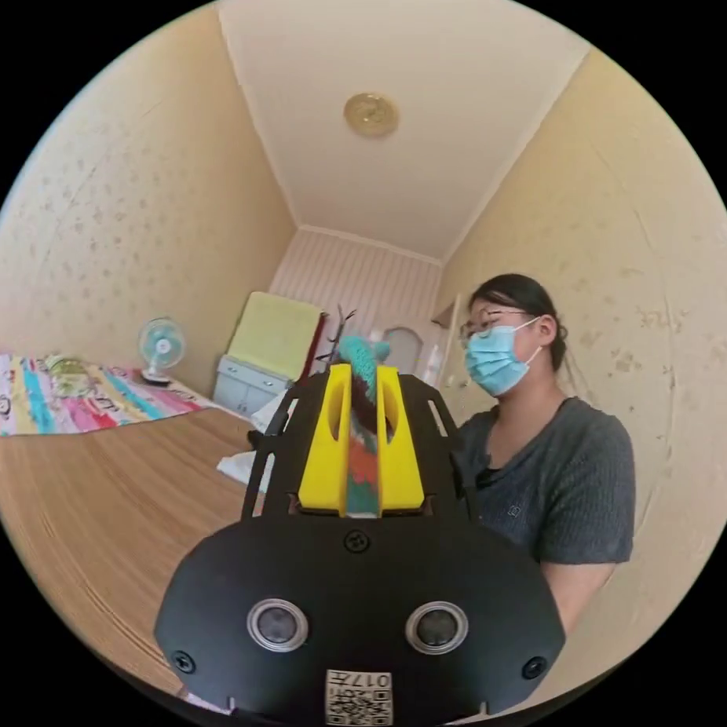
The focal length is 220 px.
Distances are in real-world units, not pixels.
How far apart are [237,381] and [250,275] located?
151.4 centimetres

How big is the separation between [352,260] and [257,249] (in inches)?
59.06

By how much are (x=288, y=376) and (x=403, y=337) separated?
1.757 meters

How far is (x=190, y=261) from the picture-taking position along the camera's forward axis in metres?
1.741

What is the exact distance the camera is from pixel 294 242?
3443mm

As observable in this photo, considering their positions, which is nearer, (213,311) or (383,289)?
(213,311)

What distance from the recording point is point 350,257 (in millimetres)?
3420

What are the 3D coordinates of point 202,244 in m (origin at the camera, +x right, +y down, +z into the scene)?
(-1.719, -1.271, 1.794)

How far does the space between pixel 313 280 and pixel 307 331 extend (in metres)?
0.979

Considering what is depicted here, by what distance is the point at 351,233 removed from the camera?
3.398 metres

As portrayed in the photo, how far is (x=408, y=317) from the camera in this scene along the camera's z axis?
330.8cm

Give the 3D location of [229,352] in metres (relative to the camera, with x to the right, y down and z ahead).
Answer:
(-1.948, -0.164, 2.887)

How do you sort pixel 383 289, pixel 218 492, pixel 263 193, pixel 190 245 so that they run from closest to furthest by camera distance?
1. pixel 218 492
2. pixel 190 245
3. pixel 263 193
4. pixel 383 289

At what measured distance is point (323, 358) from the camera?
3.215 meters

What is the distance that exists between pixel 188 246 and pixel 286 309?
5.124ft

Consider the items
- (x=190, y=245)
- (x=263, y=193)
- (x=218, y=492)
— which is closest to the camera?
(x=218, y=492)

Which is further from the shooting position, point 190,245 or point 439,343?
point 439,343

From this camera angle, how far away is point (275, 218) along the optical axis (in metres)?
2.783

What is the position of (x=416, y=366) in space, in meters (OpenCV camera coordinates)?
(0.789, 0.037, 3.237)

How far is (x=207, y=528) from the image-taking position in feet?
1.603

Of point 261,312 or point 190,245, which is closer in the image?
point 190,245

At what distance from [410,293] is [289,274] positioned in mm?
1999

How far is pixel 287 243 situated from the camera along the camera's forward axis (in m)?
3.380
